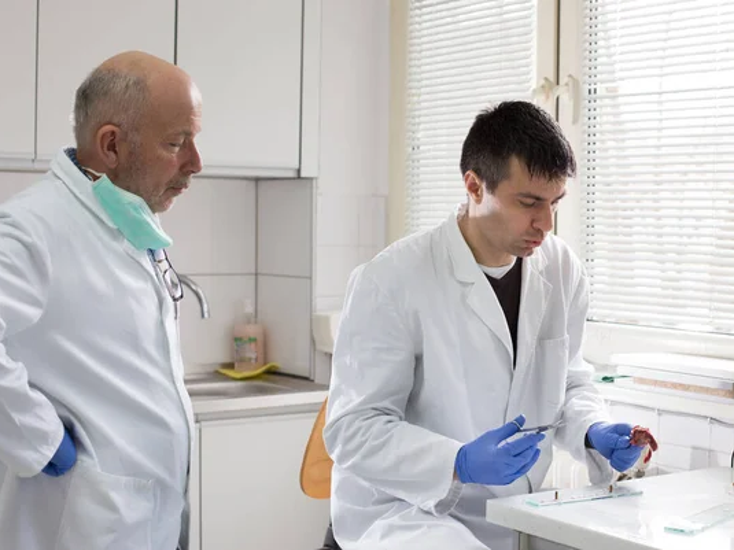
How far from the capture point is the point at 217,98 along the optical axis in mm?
3308

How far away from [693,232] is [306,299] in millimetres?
1321

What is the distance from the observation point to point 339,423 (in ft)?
6.79

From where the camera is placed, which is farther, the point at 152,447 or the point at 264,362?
the point at 264,362

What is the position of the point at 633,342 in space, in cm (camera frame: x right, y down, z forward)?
(71, 18, 290)

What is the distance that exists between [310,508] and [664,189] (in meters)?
1.43

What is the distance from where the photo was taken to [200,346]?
3.67m

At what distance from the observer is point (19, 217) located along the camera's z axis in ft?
5.78

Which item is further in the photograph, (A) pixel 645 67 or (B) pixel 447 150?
(B) pixel 447 150

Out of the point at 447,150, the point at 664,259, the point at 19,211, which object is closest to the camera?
the point at 19,211

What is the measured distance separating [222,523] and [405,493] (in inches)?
51.0

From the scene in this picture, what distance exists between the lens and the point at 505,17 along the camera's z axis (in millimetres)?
3297

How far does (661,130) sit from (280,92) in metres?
1.21

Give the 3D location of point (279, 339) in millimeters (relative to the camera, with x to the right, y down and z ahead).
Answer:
(-295, 217, 3696)

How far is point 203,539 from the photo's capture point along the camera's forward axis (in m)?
3.13

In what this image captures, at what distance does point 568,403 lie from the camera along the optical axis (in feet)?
7.45

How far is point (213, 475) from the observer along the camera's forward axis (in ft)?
10.3

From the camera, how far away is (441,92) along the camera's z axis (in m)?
3.54

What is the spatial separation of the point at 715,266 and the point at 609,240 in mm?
330

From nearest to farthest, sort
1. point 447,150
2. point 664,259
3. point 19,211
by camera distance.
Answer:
1. point 19,211
2. point 664,259
3. point 447,150

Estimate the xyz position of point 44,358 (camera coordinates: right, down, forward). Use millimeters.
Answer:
(-523, 136, 1788)

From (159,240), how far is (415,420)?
2.08 feet
